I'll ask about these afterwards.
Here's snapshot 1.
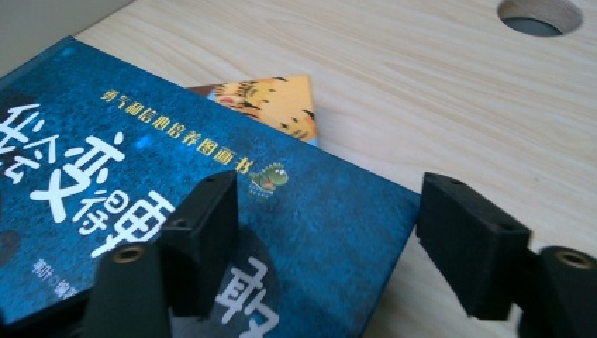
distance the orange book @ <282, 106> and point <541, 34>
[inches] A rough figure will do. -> 7
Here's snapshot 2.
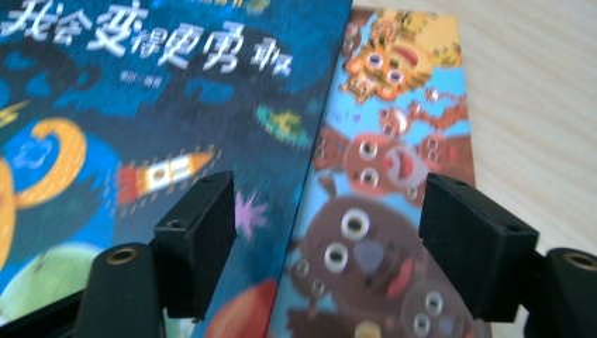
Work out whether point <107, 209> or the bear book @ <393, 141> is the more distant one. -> bear book @ <393, 141>
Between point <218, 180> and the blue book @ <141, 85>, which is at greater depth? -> blue book @ <141, 85>
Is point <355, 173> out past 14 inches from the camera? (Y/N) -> N.
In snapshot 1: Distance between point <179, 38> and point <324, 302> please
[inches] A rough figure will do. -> 9
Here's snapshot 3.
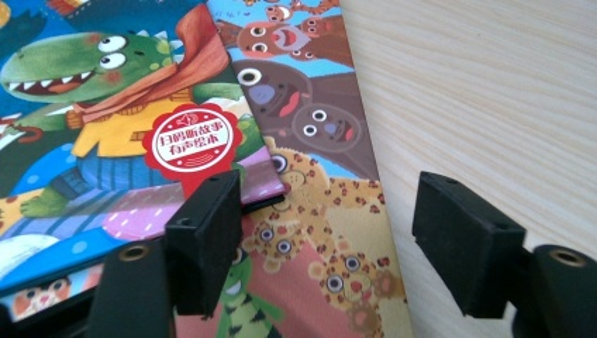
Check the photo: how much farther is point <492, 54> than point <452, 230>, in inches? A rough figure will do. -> 5
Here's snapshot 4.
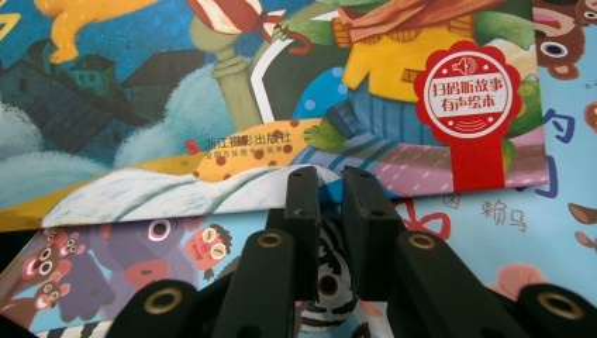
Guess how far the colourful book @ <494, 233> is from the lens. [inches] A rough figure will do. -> 4
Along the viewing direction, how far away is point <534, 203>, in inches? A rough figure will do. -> 4
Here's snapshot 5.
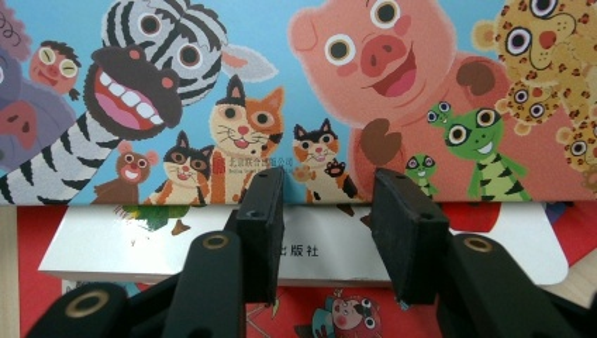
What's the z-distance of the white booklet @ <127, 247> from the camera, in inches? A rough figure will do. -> 4
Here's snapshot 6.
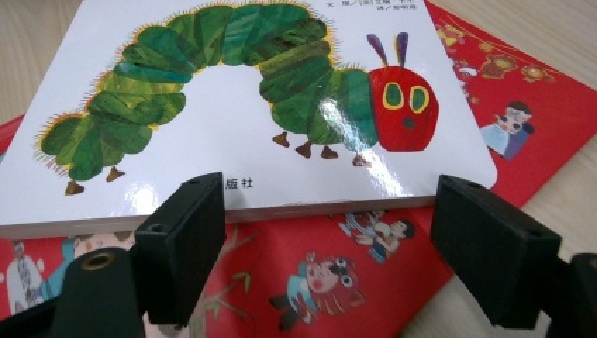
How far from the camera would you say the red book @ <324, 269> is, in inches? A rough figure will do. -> 4
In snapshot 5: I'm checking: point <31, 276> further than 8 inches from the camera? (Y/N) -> N.
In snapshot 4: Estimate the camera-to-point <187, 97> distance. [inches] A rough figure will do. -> 4
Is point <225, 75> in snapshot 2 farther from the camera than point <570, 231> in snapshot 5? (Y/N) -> Y.
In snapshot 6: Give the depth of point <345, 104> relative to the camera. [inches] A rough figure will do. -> 5
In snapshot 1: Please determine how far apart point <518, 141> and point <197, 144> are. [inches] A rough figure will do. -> 6
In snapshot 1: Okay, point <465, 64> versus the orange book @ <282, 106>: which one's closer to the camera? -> orange book @ <282, 106>
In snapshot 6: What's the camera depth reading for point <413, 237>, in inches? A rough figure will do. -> 4
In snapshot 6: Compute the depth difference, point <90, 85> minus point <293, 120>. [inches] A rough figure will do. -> 1
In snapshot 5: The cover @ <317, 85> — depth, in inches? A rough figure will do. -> 4
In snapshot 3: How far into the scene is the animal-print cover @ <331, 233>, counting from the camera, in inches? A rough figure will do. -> 4
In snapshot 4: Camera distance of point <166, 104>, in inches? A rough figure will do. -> 4
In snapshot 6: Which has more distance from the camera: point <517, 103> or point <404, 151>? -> point <517, 103>
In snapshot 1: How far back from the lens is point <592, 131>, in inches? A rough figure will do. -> 6
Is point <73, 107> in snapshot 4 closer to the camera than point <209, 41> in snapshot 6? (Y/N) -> Y.
